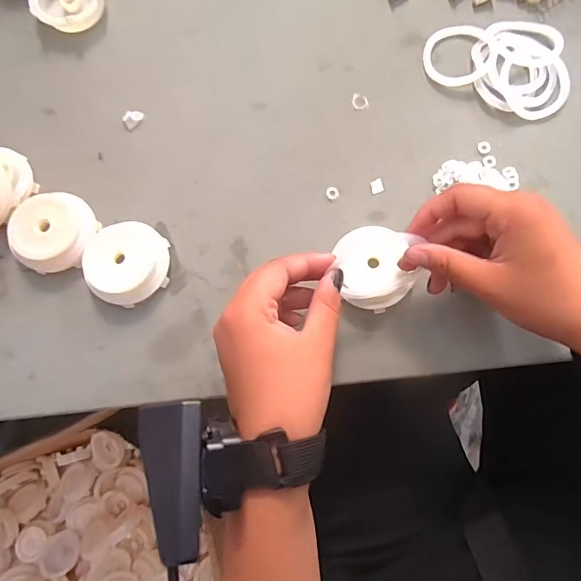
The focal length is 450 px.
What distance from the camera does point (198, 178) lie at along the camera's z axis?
34.9 cm

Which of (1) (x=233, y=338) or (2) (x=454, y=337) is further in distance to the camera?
(2) (x=454, y=337)

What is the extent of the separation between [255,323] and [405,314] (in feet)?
0.40

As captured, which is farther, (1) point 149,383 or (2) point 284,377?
(1) point 149,383

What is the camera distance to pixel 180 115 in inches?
14.28

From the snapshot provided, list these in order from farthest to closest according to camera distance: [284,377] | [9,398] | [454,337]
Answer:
[9,398] → [454,337] → [284,377]

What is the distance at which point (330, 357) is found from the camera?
248 mm

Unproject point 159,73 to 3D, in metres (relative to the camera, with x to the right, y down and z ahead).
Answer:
(-0.104, -0.177, 0.373)

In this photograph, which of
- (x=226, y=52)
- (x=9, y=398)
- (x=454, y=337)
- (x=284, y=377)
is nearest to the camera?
(x=284, y=377)

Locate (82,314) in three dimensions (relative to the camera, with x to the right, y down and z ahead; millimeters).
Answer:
(-147, 17, 339)

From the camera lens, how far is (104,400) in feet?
1.05

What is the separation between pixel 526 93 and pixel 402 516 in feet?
1.28

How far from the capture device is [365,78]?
0.35 m

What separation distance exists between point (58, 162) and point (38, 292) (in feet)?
0.33

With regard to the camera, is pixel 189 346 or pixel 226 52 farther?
pixel 226 52

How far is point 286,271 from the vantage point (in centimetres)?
25.3

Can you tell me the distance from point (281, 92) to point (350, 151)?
7.4 cm

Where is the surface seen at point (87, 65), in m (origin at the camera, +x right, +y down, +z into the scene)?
(-0.162, -0.183, 0.380)

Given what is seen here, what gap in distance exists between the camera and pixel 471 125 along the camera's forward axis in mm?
330

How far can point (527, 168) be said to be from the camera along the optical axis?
317mm

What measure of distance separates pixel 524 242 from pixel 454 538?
0.26 metres

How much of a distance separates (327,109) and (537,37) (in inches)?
6.93

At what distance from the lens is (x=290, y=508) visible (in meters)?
0.23
